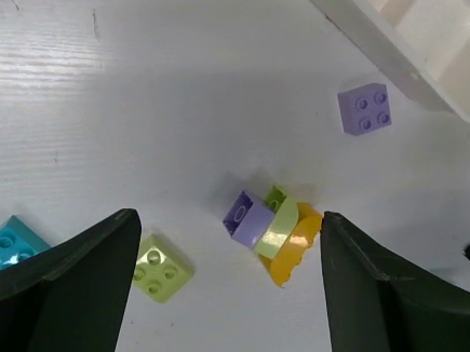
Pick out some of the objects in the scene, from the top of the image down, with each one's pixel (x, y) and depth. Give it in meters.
1. purple toy block: [365, 109]; 0.309 m
2. green toy block: [285, 208]; 0.305 m
3. purple toy block: [249, 218]; 0.300 m
4. green toy block: [160, 272]; 0.306 m

